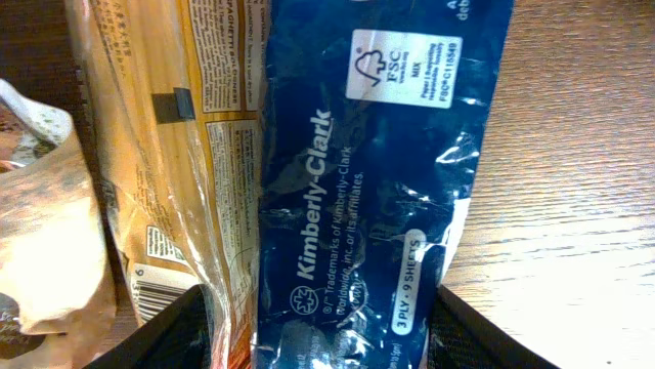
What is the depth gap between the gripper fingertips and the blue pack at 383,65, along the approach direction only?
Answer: Roughly 6 millimetres.
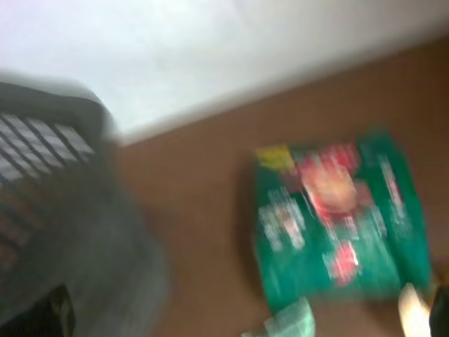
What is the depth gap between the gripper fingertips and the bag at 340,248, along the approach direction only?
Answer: Roughly 263 millimetres.
